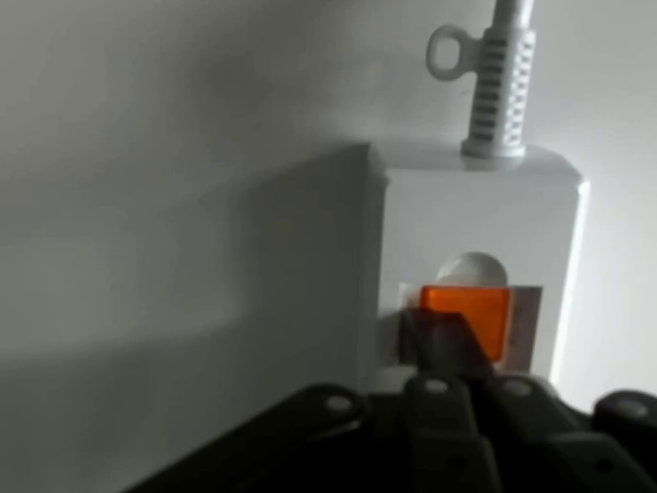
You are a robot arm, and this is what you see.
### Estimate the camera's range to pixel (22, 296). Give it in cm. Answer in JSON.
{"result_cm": 21.2}

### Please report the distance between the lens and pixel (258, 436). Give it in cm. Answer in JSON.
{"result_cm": 10.8}

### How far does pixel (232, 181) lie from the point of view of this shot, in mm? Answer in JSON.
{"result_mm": 201}

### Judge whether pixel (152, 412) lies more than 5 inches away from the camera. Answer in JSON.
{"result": true}

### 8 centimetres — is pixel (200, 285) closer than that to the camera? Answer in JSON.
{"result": false}

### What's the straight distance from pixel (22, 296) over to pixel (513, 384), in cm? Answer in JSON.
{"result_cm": 15.2}

